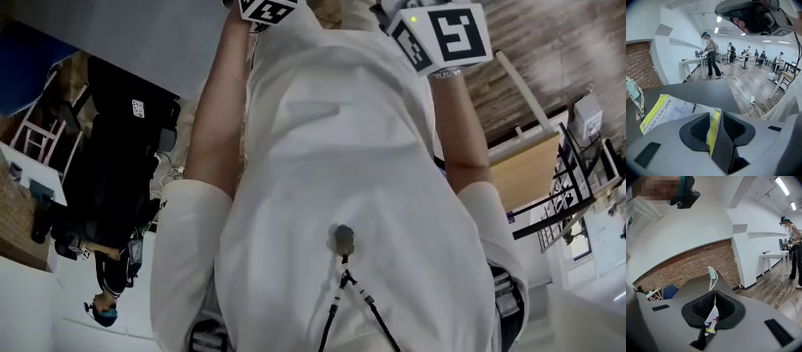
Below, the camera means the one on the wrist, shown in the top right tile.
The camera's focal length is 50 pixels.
What's the depth of the dark desk near 703,90 in this frame?
Answer:
0.249 m
How far off is the point at 732,42 from whoever took this picture?
Answer:
4.394 m
camera distance: the point at 715,122 less than the point at 677,109?
Answer:
yes
